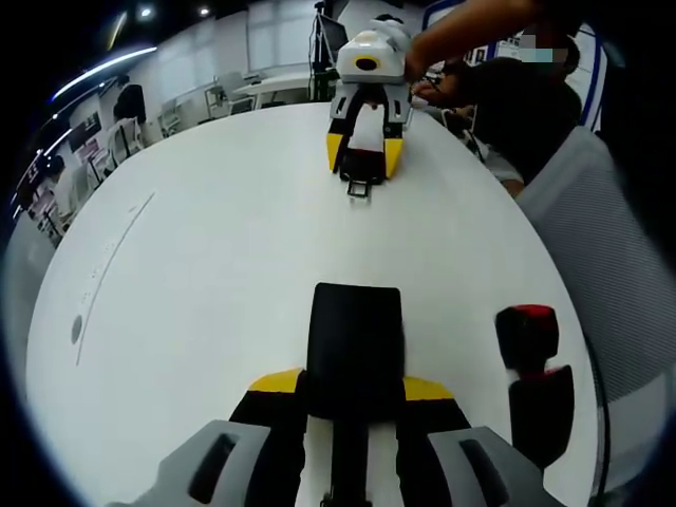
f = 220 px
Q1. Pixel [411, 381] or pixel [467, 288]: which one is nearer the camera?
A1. Pixel [411, 381]

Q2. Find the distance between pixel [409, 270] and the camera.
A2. 172 mm

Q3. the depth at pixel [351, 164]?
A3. 230 mm

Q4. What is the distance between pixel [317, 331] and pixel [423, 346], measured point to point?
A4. 74 mm

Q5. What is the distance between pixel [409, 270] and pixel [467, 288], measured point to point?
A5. 52 mm

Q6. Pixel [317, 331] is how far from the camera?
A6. 111 mm

